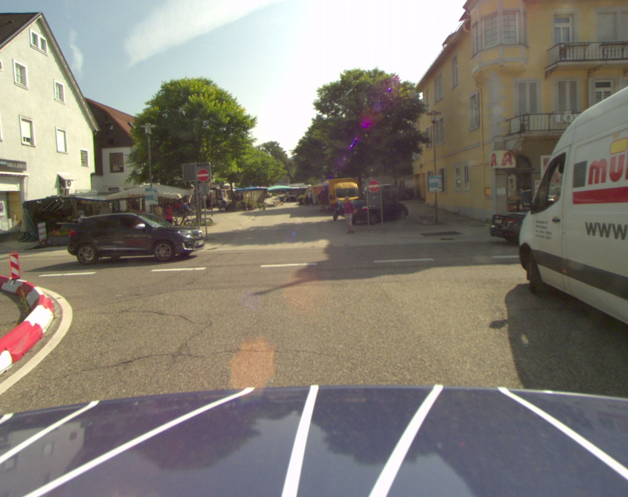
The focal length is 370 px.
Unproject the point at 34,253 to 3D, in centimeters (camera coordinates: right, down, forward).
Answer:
(-1217, 15, 1613)

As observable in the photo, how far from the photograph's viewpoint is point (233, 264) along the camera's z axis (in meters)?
11.2

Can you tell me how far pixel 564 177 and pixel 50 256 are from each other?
17.7 m

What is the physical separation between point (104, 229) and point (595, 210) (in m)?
12.9

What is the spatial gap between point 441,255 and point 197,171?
14974mm

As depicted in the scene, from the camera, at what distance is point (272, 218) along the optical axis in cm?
2896

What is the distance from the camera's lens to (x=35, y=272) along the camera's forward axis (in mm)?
11598

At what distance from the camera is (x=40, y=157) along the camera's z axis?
21.3 meters

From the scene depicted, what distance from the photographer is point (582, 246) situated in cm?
398

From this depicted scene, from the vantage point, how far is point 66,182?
23419 mm

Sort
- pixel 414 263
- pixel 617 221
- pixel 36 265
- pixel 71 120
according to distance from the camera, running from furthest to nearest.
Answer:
pixel 71 120 > pixel 36 265 > pixel 414 263 > pixel 617 221

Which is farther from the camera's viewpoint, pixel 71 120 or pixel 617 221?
pixel 71 120

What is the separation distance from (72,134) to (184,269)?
20796mm

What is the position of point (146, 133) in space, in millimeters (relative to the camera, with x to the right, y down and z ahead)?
(-9499, -6544, 20169)

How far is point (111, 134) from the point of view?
3438 cm

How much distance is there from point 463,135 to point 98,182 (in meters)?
28.6

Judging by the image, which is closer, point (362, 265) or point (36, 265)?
point (362, 265)

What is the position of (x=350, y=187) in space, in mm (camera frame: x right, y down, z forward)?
(2872, -4868, 28431)

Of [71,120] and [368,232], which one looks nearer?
[368,232]

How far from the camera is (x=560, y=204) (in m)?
4.61

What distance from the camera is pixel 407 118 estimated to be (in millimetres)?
21745

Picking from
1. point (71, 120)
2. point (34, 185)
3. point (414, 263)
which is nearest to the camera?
point (414, 263)

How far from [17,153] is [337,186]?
20185mm
